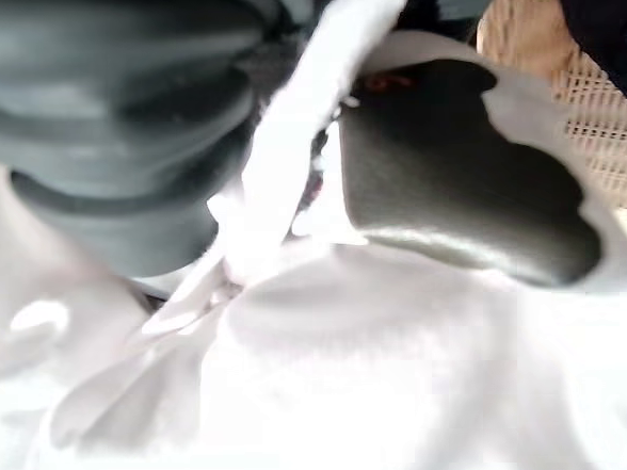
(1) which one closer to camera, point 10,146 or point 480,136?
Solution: point 10,146
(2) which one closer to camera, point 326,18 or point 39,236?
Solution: point 326,18
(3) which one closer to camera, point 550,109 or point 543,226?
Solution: point 543,226
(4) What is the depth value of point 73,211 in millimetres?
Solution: 79 millimetres
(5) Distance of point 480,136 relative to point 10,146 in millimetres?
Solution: 98 millimetres
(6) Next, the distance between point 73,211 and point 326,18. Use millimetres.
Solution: 71 millimetres
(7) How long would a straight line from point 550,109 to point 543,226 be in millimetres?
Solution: 42 millimetres
